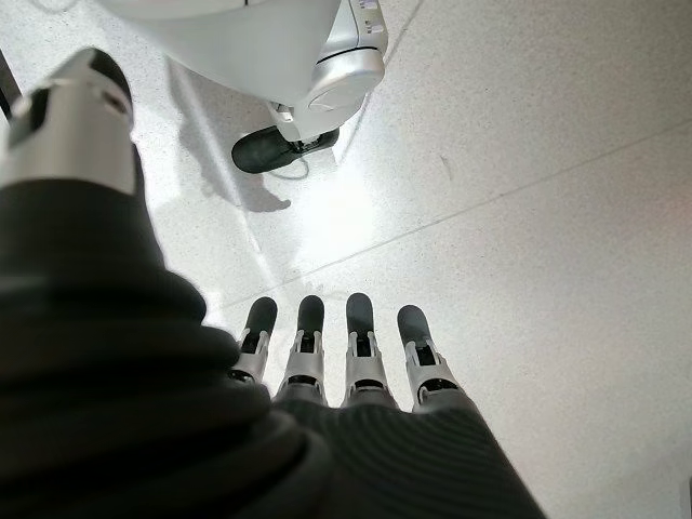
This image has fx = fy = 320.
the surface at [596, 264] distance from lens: 22.1 inches.
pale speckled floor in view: Yes.
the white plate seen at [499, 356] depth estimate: No white plate visible.
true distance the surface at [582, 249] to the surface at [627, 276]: 4.2 inches.
